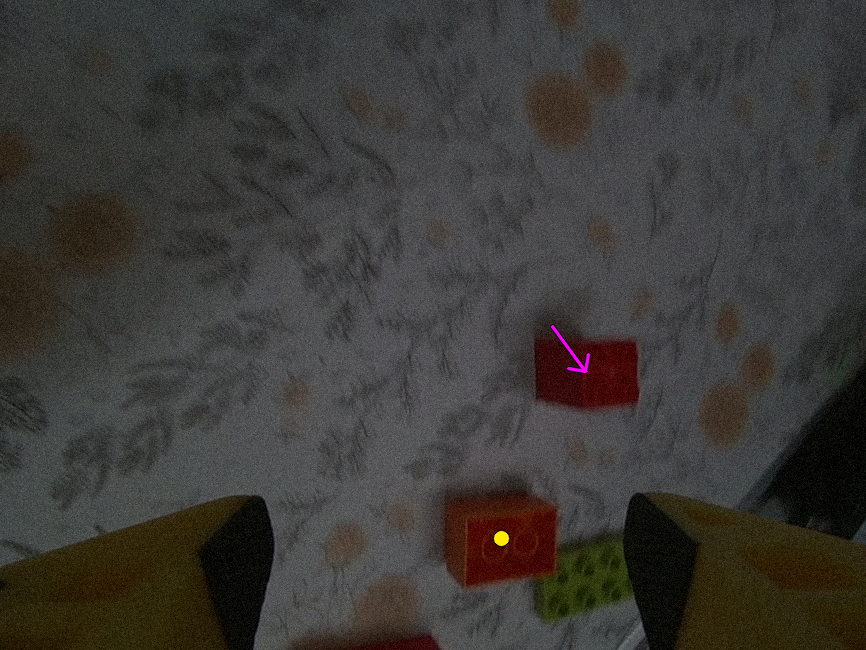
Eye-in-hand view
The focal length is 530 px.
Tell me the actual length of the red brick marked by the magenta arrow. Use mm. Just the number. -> 48
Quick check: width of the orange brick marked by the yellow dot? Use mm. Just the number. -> 53
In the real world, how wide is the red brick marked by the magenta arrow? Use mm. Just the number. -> 30
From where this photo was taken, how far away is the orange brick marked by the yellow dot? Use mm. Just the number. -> 235
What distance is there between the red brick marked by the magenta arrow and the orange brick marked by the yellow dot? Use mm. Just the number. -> 83
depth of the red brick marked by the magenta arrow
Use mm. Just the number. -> 232
